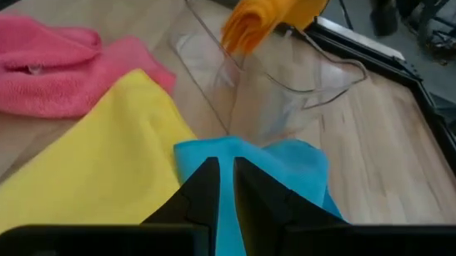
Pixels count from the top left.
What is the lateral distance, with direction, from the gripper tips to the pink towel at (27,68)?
Left 0.195 meters.
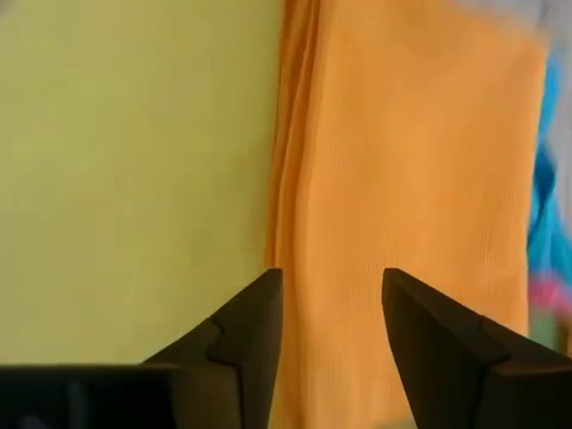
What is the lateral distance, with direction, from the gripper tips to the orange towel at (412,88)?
Right 0.041 meters.
